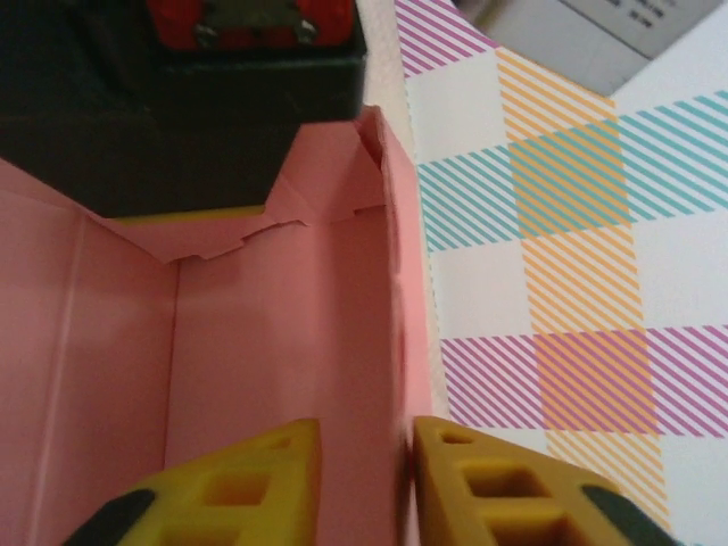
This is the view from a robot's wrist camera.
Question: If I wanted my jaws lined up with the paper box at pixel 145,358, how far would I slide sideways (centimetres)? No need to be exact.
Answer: Left 8 cm

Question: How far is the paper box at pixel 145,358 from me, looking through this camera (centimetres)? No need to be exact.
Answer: Around 16 cm

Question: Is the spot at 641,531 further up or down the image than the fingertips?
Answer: Down

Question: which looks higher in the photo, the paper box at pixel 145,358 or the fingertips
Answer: The paper box at pixel 145,358

